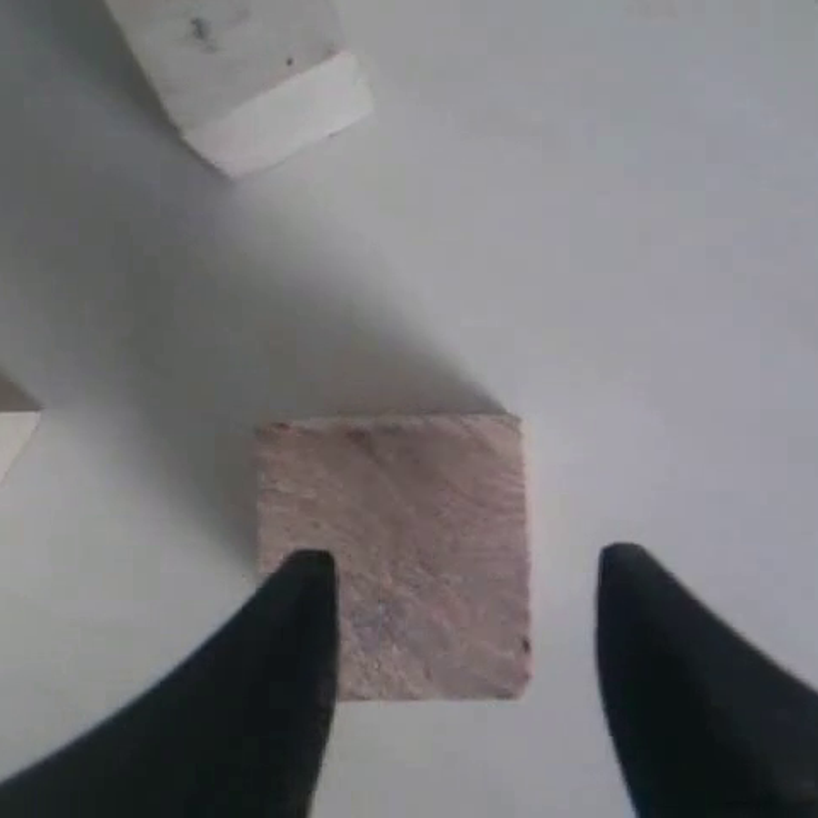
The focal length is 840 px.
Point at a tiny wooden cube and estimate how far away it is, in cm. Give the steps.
Location: (413, 501)
Edge pixels: (391, 418), (396, 699)
Apparent span = sqrt((396 - 391)^2 + (699 - 418)^2) = 281 px
Physical span ≈ 4.9 cm
Distance = focal length * physical span / apparent span = 840 * 4.9 / 281 = 14.6 cm
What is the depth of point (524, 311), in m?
0.20
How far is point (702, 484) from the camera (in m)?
0.20
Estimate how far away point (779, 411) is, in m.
0.20
